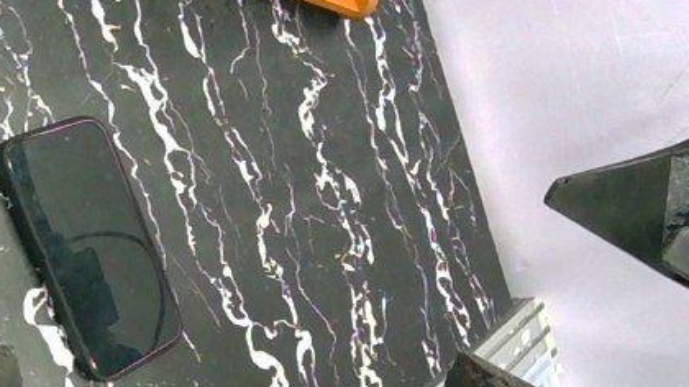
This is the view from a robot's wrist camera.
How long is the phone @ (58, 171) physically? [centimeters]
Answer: 14.9cm
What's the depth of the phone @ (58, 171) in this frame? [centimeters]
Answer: 40.8cm
